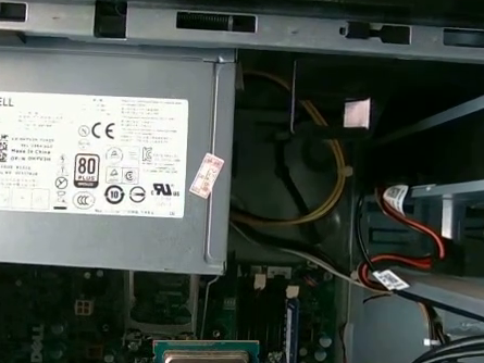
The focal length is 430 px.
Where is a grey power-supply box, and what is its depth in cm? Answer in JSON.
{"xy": [52, 152], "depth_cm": 15.4}
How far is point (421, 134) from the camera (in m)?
0.23
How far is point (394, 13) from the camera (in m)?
0.14
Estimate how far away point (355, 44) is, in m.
0.15
